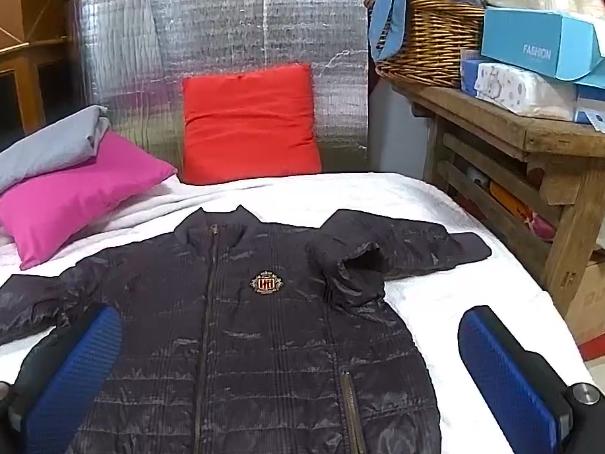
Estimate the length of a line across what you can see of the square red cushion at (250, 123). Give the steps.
Real span ≈ 40.1 cm
Edge pixels: (183, 131), (314, 117)
Span in the image = √((314 - 183)² + (131 - 117)²) = 132 px
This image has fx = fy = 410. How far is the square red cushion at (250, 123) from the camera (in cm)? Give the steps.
Depth = focal length × real span / span in the image = 410 × 40.1 / 132 = 124.6 cm
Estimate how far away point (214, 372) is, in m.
0.440
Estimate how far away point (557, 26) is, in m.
0.503
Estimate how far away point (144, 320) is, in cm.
53.5
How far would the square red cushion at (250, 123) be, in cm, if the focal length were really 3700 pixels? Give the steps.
Depth = focal length × real span / span in the image = 3700 × 40.1 / 132 = 1124.0 cm
